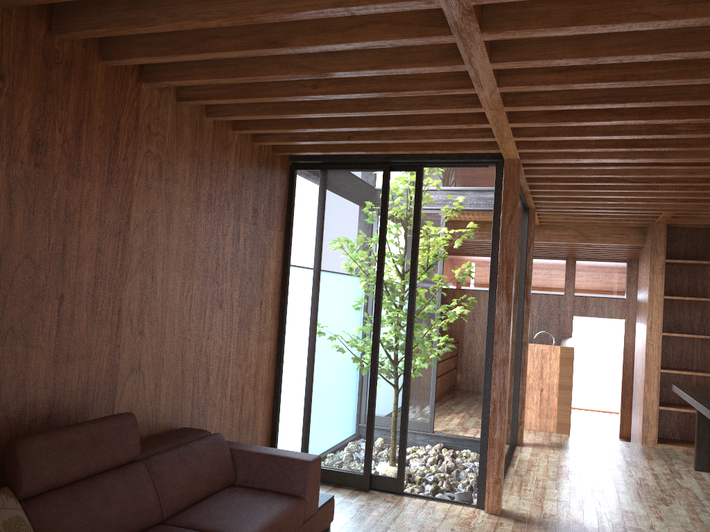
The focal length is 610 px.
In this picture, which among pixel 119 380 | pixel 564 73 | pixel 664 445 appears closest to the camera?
pixel 564 73

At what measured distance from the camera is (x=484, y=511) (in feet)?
13.0

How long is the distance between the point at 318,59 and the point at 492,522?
9.43 ft

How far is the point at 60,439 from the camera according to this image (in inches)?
90.7

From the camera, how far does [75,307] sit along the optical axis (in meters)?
2.63

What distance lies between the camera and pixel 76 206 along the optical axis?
261 cm

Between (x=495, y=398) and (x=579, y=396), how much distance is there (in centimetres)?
773

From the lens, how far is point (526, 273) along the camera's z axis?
5992mm

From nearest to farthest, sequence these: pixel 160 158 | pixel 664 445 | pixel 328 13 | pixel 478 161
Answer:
pixel 328 13
pixel 160 158
pixel 478 161
pixel 664 445

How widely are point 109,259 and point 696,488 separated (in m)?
4.64

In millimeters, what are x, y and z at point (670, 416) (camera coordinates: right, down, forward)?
(3280, 1583, 6610)

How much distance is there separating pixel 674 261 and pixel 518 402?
224cm

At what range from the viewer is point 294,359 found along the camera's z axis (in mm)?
4459

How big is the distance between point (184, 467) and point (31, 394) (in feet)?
2.58

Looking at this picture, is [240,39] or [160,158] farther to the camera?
[160,158]

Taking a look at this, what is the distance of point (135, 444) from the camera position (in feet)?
8.76

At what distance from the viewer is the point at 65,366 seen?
2593mm

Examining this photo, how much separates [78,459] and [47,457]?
0.15 metres

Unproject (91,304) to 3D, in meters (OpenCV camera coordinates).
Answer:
(-1.21, 0.15, 2.72)

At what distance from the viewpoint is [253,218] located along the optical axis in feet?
13.3

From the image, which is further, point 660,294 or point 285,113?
point 660,294

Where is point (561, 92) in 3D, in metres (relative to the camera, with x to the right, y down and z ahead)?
(0.93, -0.84, 2.90)

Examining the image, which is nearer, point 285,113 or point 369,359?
point 285,113
